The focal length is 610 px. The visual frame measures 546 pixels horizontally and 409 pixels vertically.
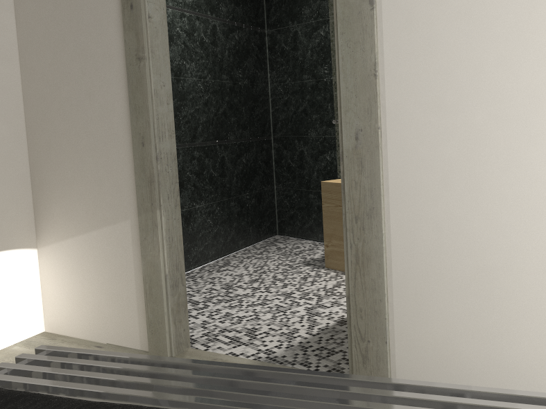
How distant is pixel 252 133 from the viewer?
627 cm

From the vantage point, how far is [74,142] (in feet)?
12.2

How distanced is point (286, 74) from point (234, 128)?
84 centimetres

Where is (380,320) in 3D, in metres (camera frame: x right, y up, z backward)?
(0.46, -0.50, -2.61)

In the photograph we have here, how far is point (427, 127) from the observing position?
239cm

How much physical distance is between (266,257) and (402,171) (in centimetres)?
335

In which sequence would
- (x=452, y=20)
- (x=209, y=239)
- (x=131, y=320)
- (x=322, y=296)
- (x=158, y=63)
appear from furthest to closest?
(x=209, y=239)
(x=322, y=296)
(x=131, y=320)
(x=158, y=63)
(x=452, y=20)

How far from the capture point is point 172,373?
1788mm

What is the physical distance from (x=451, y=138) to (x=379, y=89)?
14.5 inches

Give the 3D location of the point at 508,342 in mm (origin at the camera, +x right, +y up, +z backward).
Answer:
(949, -566, -2363)

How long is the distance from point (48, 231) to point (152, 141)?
1085mm

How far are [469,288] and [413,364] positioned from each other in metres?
0.43

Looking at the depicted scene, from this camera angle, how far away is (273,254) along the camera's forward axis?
19.1ft

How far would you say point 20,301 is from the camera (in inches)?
157

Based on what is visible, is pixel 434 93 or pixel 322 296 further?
pixel 322 296

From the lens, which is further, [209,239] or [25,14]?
[209,239]

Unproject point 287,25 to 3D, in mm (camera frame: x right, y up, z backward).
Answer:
(146, 1820, -6174)

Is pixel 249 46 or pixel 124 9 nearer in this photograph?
pixel 124 9

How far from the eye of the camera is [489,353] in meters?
2.41

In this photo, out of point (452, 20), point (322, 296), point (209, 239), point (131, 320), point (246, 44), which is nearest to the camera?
point (452, 20)

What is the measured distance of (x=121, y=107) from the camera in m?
3.44

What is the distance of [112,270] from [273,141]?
3.26 meters

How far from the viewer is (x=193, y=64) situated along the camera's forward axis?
5398mm
